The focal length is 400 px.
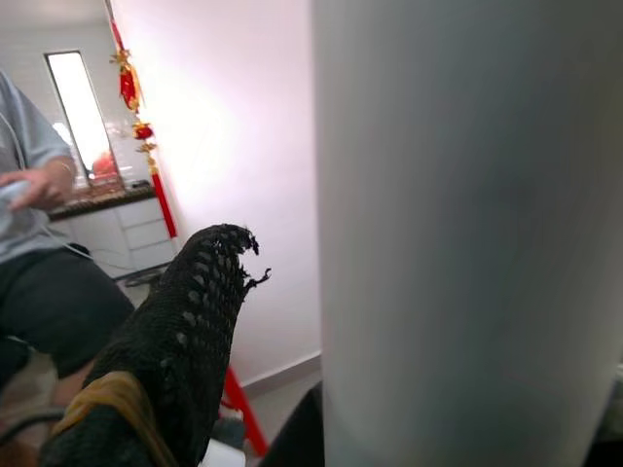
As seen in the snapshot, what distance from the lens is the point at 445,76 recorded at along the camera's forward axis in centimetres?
7.8

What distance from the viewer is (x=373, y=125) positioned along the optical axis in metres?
0.098

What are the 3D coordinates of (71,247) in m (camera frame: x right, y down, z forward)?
(-0.549, 0.038, 0.886)

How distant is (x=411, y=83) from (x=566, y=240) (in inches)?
1.96

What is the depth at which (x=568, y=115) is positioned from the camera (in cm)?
7.5

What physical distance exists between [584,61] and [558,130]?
12 millimetres

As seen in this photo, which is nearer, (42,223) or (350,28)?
(350,28)

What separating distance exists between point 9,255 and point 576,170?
1.038 m

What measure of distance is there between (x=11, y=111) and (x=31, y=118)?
37 mm

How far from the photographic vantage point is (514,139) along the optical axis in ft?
0.254

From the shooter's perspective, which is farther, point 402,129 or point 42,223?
point 42,223

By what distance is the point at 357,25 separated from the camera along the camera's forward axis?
0.273 feet

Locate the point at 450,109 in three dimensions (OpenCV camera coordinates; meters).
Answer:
(0.027, -0.025, 0.080)

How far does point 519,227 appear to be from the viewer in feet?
0.281

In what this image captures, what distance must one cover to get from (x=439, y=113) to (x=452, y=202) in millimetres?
19

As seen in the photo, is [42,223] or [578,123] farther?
[42,223]

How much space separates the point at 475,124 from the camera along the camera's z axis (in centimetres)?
7.9

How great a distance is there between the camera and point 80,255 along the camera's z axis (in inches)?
34.77

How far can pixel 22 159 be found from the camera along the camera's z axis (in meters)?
0.880

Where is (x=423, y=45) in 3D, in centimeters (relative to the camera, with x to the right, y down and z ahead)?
(2.2, -3.7, 8.0)
